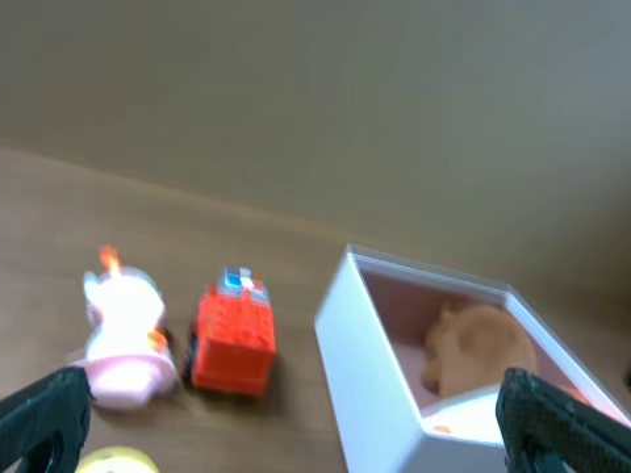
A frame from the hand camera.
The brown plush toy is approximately four inches in width.
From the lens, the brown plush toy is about fifteen inches away.
